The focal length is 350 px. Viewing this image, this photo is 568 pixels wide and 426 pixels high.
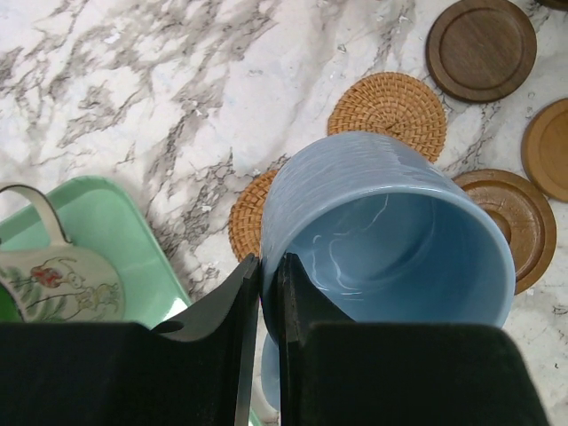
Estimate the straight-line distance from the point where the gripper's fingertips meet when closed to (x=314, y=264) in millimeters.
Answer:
55

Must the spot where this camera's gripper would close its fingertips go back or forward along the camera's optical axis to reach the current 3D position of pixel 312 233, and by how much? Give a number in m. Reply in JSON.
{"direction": "forward", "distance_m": 0.044}

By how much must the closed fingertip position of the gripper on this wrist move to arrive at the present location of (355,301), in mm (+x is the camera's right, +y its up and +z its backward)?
(45, -28, -45)

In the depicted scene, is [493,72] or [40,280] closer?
[40,280]

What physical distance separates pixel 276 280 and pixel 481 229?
0.075 meters

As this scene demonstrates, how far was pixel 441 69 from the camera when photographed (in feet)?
0.952

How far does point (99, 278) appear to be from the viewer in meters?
0.286

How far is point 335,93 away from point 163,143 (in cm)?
16.0

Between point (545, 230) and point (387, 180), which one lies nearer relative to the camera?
point (387, 180)

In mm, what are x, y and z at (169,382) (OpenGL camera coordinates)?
(-15, -21, -45)

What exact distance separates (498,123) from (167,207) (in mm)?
298

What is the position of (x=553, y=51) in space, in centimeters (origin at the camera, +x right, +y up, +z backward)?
(22.5, 14.1, -29.1)

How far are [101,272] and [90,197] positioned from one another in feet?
0.235

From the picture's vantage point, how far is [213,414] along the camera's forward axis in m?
0.066

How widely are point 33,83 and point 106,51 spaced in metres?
0.076

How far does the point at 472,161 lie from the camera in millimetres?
296

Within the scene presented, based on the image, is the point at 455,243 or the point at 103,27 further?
the point at 103,27

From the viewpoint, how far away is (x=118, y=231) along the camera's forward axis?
31.4cm

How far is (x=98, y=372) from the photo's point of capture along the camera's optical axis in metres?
0.031

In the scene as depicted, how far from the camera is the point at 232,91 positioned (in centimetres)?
31.0

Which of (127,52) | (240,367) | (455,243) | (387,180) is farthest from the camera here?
(127,52)

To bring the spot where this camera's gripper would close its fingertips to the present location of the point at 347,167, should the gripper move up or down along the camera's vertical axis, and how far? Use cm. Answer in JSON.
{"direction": "up", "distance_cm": 3.8}

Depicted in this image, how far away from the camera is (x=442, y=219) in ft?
0.553

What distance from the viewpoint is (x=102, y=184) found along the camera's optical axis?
307mm

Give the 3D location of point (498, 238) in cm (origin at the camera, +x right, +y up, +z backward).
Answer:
(7.1, -0.7, -11.6)

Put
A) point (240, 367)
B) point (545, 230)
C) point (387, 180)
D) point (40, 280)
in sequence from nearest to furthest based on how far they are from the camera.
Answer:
point (240, 367) → point (387, 180) → point (40, 280) → point (545, 230)

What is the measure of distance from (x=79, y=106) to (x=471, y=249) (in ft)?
1.124
